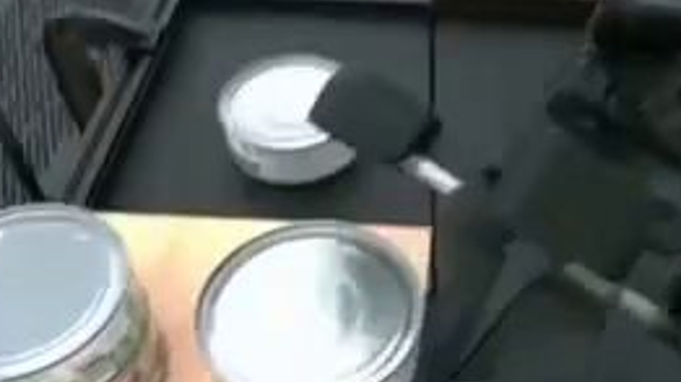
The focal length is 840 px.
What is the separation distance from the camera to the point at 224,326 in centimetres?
30.9

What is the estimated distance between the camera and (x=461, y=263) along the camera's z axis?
0.304 metres

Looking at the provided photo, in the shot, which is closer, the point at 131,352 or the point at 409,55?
the point at 131,352

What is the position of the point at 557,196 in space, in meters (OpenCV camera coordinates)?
(0.063, 0.001, 0.241)

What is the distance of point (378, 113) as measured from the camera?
0.983 ft

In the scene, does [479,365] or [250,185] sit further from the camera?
[250,185]

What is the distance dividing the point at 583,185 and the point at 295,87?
321 mm

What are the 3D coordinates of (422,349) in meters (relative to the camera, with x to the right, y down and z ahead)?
(0.031, 0.060, 0.317)

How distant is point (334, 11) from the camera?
2.117ft

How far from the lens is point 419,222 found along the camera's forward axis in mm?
491

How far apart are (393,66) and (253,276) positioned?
0.304 meters

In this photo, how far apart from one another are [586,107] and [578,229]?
41 millimetres

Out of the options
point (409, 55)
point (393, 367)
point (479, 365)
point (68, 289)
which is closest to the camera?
point (393, 367)

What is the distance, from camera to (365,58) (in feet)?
1.981

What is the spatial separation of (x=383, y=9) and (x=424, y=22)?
34 mm

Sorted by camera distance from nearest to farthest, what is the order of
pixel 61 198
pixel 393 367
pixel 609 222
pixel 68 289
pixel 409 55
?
pixel 609 222, pixel 393 367, pixel 68 289, pixel 61 198, pixel 409 55

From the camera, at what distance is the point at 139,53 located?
0.597 meters

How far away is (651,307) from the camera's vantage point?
0.285m

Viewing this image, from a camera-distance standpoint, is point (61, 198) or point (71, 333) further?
point (61, 198)

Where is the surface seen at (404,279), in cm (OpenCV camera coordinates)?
(2.4, 3.4, 31.9)

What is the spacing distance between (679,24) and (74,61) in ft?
1.553

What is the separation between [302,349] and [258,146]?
8.83 inches

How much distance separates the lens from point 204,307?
12.38 inches
